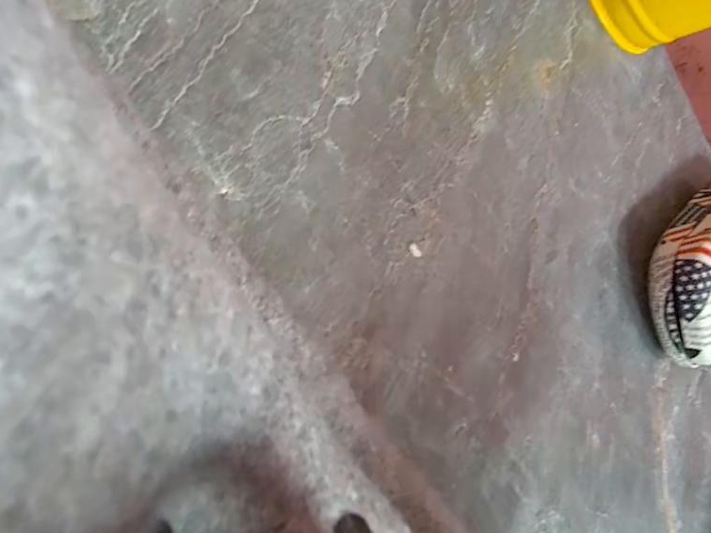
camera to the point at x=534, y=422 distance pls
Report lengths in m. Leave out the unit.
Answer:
0.267
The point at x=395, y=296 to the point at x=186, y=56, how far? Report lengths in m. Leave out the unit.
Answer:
0.100
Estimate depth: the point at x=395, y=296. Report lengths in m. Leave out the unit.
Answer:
0.217
